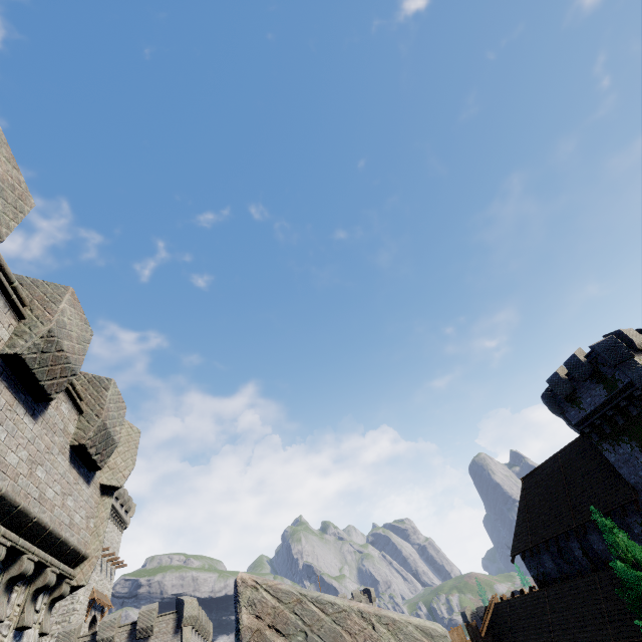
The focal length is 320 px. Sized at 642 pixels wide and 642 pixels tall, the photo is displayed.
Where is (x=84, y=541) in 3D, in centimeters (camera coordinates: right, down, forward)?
(-554, 517, 753)

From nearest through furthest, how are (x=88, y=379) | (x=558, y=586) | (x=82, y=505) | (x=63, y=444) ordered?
(x=63, y=444) < (x=82, y=505) < (x=88, y=379) < (x=558, y=586)

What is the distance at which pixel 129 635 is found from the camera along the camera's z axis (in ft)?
89.7

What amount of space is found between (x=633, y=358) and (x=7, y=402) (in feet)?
101

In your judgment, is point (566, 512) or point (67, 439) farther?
point (566, 512)

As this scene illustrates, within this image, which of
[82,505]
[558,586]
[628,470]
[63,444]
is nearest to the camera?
[63,444]

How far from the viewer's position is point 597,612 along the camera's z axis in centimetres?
2208

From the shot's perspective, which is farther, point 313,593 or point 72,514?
point 72,514

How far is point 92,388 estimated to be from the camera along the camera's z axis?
26.6ft

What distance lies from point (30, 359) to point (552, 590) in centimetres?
3839

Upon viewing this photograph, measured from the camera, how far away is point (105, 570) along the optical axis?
38.9 meters

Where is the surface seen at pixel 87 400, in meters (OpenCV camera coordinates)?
(-5.71, 1.95, 7.86)

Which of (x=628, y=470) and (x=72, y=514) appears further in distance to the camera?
(x=628, y=470)

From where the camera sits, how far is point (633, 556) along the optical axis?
16812 millimetres

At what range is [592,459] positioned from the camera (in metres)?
26.0

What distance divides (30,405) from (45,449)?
3.38ft

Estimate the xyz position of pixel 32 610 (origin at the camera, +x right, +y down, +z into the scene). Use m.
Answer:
(-5.39, 5.41, 6.00)

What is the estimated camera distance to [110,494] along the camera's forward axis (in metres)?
8.72

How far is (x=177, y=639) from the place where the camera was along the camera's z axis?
1085 inches

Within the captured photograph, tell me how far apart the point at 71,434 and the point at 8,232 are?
15.5 ft

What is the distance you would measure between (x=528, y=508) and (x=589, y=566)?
6.83m

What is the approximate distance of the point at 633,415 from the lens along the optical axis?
21.8 metres

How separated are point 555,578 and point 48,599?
1414 inches
